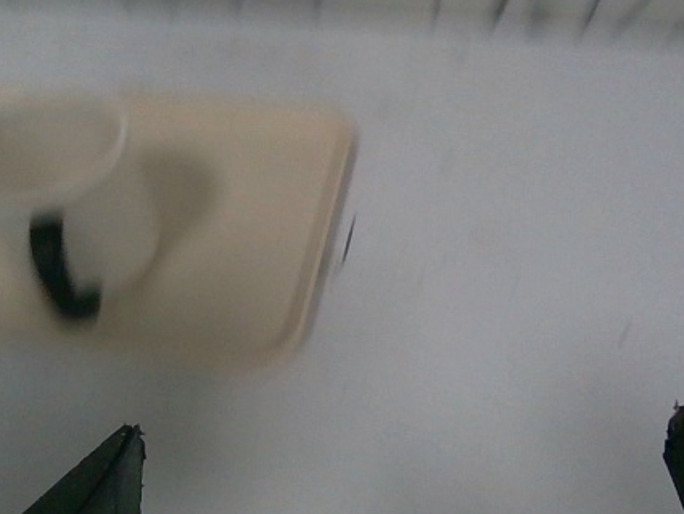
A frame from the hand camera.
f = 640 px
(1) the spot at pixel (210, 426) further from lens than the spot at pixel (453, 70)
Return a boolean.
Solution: false
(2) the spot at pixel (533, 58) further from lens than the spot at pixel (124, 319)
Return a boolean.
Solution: true
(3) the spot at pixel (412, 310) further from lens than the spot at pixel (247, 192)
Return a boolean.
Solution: false
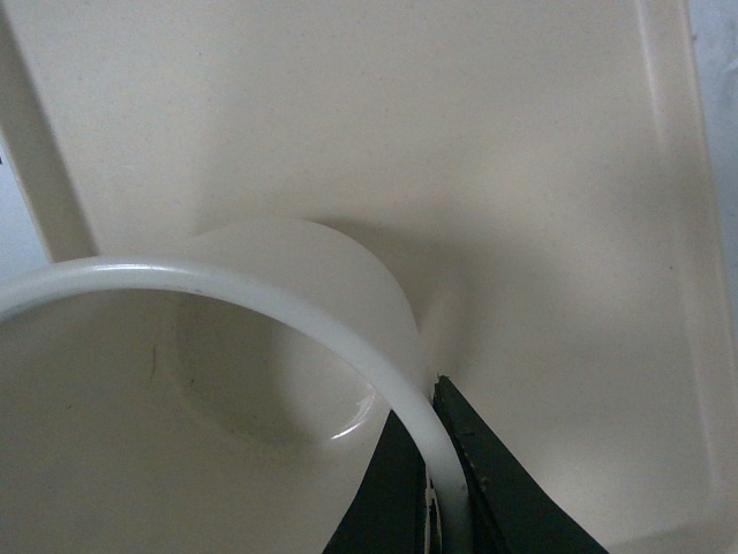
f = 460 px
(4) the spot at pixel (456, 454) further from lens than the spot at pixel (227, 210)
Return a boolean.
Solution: false
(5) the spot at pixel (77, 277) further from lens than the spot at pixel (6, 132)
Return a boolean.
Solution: false
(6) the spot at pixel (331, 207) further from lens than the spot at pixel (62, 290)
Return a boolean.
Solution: true
